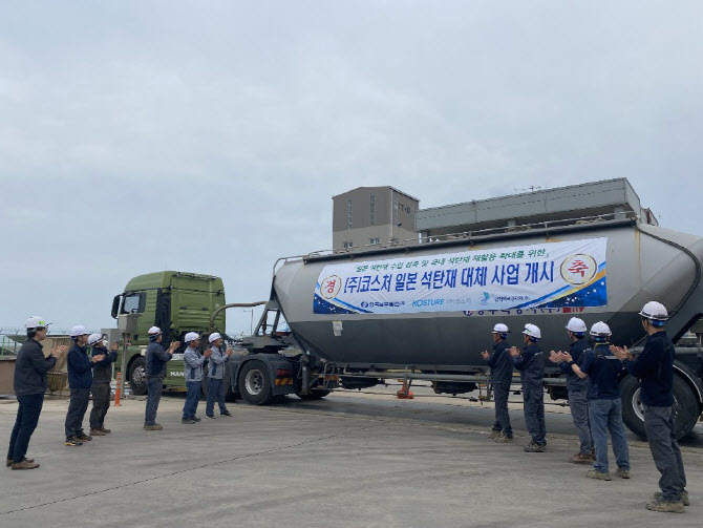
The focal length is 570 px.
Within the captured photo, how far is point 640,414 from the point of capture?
9820 mm

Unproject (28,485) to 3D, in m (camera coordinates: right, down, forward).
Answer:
(-3.87, 2.66, 6.81)

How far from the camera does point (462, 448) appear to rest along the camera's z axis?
30.6 ft

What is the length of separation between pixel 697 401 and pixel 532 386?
9.52 ft

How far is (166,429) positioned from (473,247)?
290 inches

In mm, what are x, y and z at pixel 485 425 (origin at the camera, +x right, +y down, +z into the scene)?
(2884, 3483, 12234)

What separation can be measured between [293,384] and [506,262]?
6.84 m

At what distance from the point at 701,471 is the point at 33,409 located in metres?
9.10

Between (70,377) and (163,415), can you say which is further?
(163,415)

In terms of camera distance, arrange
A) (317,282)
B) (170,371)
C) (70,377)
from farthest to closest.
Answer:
(170,371) → (317,282) → (70,377)

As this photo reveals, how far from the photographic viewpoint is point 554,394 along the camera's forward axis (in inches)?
436

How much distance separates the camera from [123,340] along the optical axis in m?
17.4

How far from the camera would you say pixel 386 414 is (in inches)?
551

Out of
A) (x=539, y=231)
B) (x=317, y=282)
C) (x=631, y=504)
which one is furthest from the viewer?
(x=317, y=282)

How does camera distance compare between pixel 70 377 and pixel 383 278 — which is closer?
pixel 70 377

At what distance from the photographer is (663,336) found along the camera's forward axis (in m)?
6.18

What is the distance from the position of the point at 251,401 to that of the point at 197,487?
883cm

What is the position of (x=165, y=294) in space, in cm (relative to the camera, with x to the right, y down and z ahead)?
(-584, 95, 1780)

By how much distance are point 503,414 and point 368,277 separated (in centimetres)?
488

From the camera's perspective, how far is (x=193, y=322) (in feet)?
59.7

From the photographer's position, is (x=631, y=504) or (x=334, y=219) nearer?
(x=631, y=504)

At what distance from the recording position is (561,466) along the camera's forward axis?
799 centimetres

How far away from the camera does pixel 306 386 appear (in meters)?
15.1
